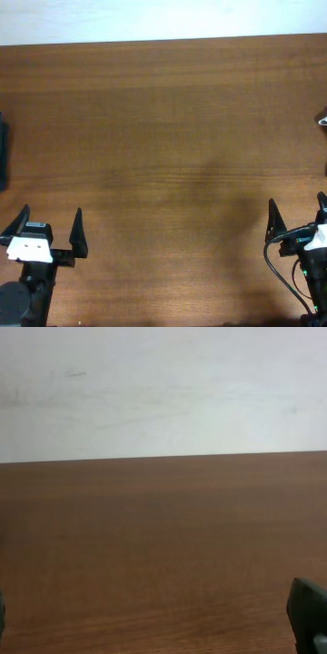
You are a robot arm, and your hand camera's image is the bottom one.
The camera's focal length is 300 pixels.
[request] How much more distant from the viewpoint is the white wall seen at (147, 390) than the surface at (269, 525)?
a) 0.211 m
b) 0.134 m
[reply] b
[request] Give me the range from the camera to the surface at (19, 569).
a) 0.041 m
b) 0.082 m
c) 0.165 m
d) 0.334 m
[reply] d
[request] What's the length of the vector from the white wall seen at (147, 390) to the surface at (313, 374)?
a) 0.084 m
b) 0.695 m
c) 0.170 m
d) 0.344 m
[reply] d
